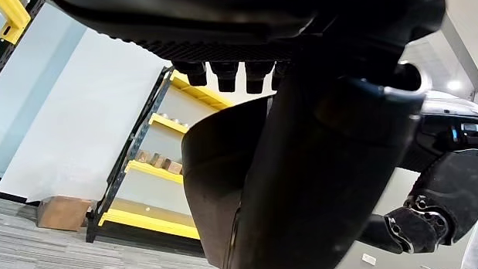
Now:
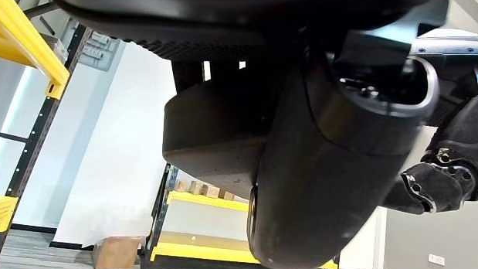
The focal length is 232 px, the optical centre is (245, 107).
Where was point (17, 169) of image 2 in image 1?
out of view
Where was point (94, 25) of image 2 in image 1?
on the gripper
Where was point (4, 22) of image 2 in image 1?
out of view
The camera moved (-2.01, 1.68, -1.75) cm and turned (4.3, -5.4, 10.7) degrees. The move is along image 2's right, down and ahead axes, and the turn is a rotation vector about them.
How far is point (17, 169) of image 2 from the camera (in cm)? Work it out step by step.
Match in image 1: out of view, so can't triangulate
Depth ≈ 70.7 cm
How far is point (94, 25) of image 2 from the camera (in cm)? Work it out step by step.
Match in image 1: it moves with the camera, so can't triangulate
Depth ≈ 6.2 cm
